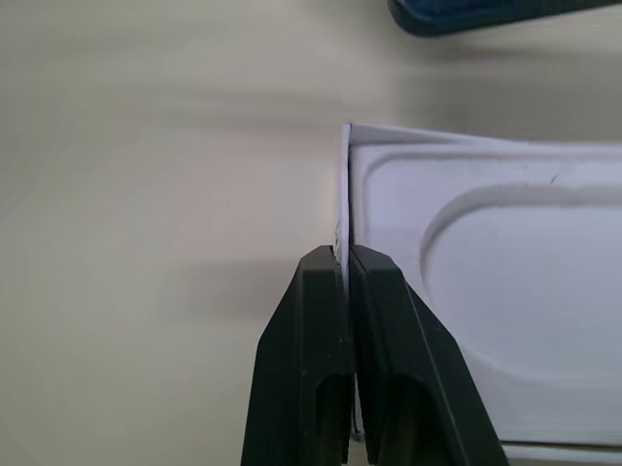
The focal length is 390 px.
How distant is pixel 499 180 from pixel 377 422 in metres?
0.081

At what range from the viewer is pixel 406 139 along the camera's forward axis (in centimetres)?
11.4

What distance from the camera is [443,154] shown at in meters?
0.113

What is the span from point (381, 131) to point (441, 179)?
0.022 metres

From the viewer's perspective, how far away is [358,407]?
7.0 centimetres

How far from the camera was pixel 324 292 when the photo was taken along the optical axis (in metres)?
0.071

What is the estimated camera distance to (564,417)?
0.085m

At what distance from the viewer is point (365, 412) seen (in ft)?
0.222

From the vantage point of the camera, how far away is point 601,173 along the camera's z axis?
112 mm

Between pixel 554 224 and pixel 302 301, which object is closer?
pixel 302 301

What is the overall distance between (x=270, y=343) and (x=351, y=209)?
0.051 m

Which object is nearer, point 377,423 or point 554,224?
point 377,423

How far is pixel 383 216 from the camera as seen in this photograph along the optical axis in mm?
106

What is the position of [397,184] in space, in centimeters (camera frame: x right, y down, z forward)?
(2.6, -1.4, 11.0)

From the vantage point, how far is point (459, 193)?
0.110 m

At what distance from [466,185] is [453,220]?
0.012 m

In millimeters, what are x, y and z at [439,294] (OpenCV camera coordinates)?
(35, 16, 101)

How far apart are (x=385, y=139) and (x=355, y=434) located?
0.079m

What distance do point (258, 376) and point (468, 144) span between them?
0.300ft

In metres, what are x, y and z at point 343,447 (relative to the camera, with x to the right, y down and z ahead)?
(0.006, 0.037, 0.065)

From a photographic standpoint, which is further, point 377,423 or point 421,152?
point 421,152
